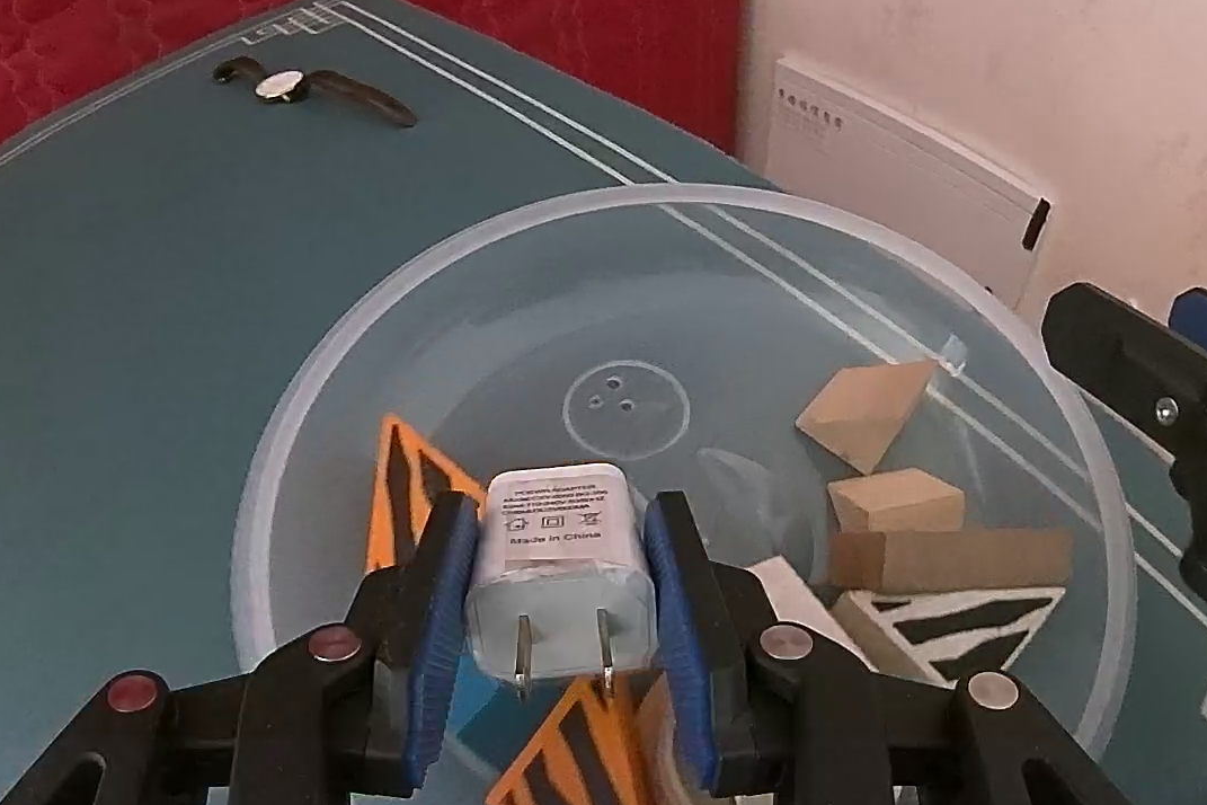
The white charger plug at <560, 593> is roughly 26 millimeters across.
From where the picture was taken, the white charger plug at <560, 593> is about 98 millimeters away.
